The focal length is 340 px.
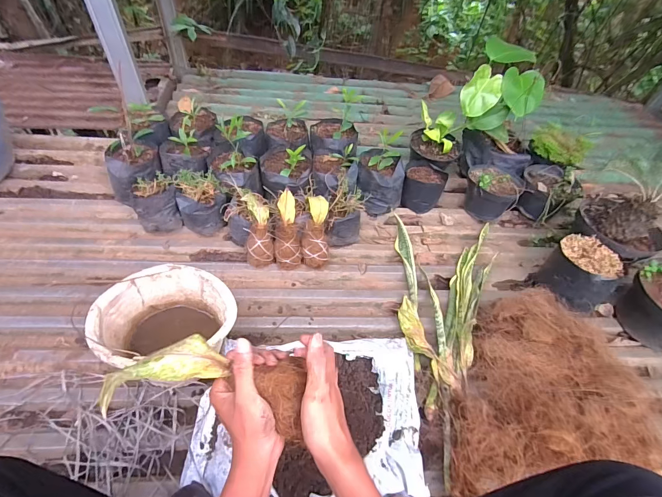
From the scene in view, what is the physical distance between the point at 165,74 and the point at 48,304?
1203mm

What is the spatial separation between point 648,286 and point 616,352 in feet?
0.588

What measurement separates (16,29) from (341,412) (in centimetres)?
241.1

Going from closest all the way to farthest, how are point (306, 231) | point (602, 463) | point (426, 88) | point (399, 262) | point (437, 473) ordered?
1. point (602, 463)
2. point (437, 473)
3. point (306, 231)
4. point (399, 262)
5. point (426, 88)

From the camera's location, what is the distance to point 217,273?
90.5 cm

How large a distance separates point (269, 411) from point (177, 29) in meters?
1.657

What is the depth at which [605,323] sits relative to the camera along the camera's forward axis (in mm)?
928

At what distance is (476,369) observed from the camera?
73.3 cm

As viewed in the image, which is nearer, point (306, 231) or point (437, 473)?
point (437, 473)

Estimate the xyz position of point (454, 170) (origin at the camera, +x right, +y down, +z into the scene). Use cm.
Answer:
(47.5, -29.7, 131.5)

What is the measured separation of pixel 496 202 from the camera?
1.042 m

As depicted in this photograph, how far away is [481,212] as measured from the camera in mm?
1075

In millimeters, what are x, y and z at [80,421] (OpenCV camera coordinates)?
(-474, 327, 650)

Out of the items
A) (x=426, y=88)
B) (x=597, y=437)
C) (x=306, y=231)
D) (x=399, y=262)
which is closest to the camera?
(x=597, y=437)

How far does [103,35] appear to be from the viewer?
1.008 meters

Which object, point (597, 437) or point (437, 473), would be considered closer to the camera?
point (597, 437)

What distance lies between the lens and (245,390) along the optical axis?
350 mm

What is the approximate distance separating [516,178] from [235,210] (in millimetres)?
864

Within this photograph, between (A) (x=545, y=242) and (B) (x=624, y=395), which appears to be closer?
(B) (x=624, y=395)

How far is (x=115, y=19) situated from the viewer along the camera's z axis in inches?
39.20

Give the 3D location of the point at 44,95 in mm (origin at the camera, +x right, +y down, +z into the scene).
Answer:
(-1174, -629, 1409)

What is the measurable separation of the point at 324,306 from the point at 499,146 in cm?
83.9

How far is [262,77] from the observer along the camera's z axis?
5.358ft
